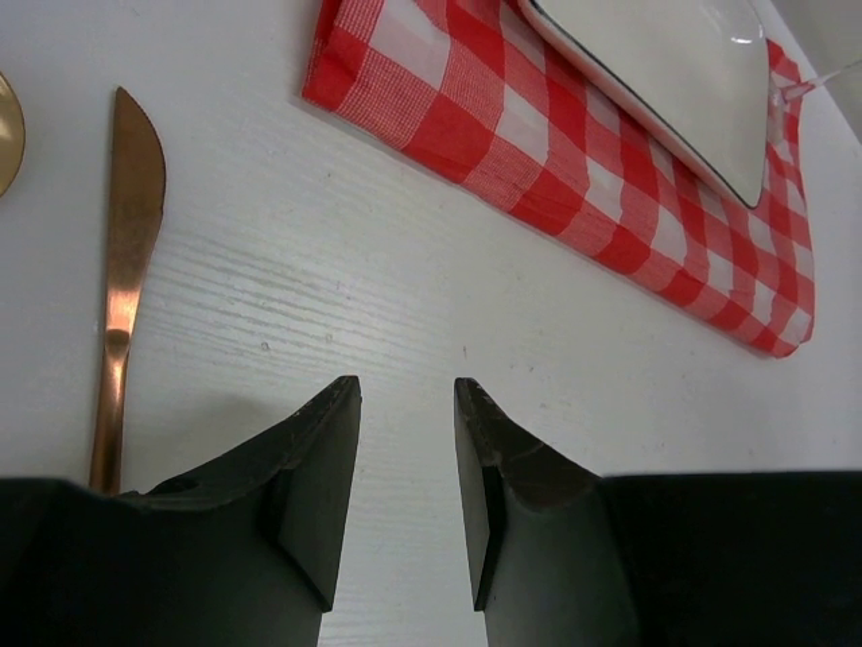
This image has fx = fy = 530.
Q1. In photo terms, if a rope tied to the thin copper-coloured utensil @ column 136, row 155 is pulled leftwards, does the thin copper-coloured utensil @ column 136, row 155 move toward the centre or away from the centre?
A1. away from the centre

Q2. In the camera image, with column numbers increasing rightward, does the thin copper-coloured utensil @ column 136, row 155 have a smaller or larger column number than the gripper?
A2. smaller

